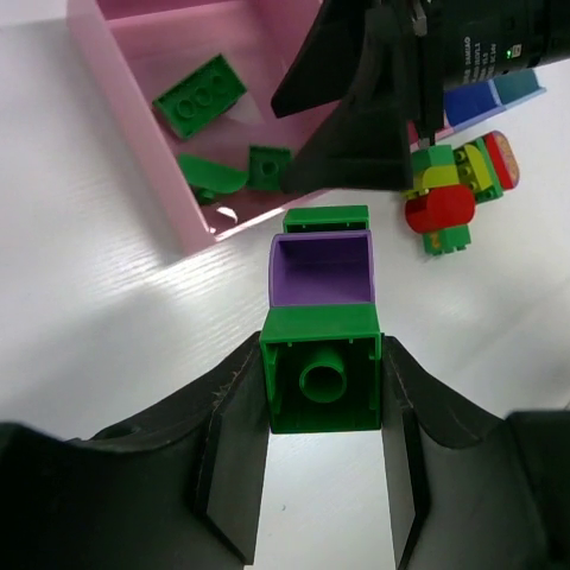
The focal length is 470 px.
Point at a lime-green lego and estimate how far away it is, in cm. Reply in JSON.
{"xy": [214, 88], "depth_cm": 33.0}
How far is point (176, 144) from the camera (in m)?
0.33
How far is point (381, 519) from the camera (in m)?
0.40
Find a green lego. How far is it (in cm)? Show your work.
Position in the image: (322, 349)
Opposite edges: (319, 305), (323, 431)
Span in pixels = √((323 − 319)² + (431 − 305)²) = 126 px
Actual span ≈ 3.5 cm
Distance from the camera = focal length × actual span ÷ span in pixels = 470 × 3.5 ÷ 126 = 13.1 cm
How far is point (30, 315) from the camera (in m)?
0.28
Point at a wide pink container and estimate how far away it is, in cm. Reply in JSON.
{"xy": [140, 44], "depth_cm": 32.0}
